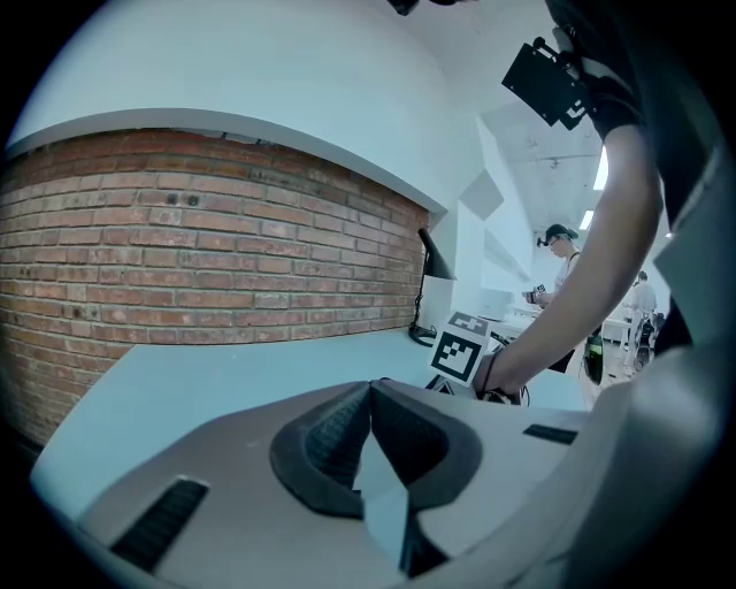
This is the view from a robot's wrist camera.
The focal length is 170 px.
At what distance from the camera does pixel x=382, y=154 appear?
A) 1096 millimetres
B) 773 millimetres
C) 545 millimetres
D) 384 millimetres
C)
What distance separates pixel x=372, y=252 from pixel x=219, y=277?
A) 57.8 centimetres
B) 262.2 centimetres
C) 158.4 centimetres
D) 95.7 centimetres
A)
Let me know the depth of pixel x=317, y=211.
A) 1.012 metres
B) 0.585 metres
B)
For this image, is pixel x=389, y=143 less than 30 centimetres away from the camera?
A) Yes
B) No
B)
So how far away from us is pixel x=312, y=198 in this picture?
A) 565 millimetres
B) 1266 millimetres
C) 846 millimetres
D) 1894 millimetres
A)
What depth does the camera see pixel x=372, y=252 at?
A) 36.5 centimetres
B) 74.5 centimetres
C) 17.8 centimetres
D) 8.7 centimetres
B)
